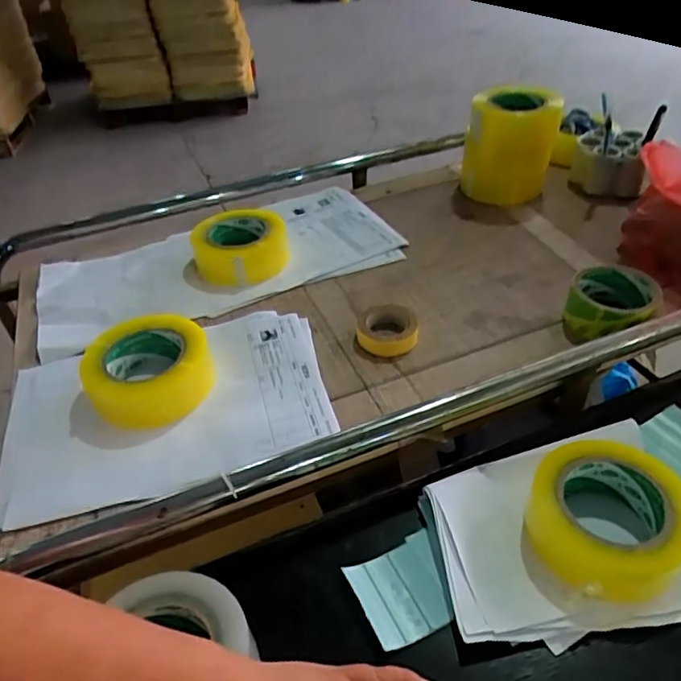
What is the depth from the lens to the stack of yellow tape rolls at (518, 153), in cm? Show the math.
Edge pixels: (508, 85), (508, 206)
True span across the view ≈ 18.8 cm
Span in the image = 206 - 85 = 121 px
Focal length ≈ 570 px
Depth = focal length * true span / span in the image = 570 * 18.8 / 121 = 88.6 cm
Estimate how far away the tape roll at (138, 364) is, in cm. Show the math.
Edge pixels: (79, 371), (215, 371)
True span across the view ≈ 14.3 cm
Span in the image = 215 - 79 = 136 px
Depth = focal length * true span / span in the image = 570 * 14.3 / 136 = 59.9 cm
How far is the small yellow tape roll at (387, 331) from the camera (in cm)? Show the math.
Edge pixels: (356, 331), (418, 331)
True span across the view ≈ 7.1 cm
Span in the image = 418 - 356 = 62 px
Depth = focal length * true span / span in the image = 570 * 7.1 / 62 = 65.3 cm
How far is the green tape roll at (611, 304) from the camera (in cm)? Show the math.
Edge pixels: (564, 307), (661, 307)
True span across the view ≈ 11.0 cm
Span in the image = 661 - 564 = 97 px
Depth = focal length * true span / span in the image = 570 * 11.0 / 97 = 64.6 cm
